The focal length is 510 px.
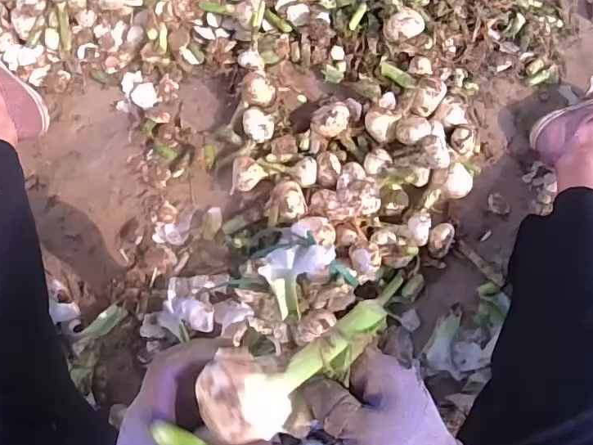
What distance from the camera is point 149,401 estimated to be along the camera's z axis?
0.983 feet

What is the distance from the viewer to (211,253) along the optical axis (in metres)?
0.679

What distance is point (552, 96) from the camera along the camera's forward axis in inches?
33.12

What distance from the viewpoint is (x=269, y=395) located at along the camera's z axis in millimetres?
303

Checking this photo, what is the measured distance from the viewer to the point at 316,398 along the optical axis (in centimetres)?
31.7

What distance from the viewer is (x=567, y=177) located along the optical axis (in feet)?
2.326

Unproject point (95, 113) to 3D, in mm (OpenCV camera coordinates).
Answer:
(-314, -178, 747)

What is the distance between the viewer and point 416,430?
29.4 cm

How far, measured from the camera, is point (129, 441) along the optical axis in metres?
0.292

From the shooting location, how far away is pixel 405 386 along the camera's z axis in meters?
0.303
